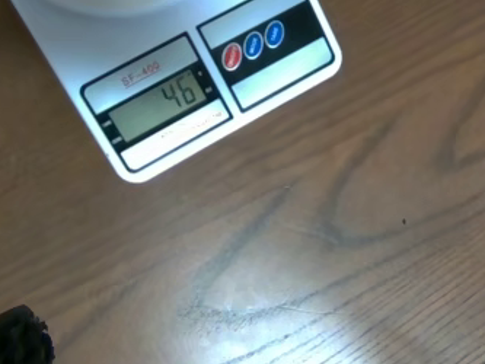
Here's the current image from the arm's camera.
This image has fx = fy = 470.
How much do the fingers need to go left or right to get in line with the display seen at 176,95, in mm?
My estimate is 55 mm left.
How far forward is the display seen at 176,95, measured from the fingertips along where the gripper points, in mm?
192 mm more.
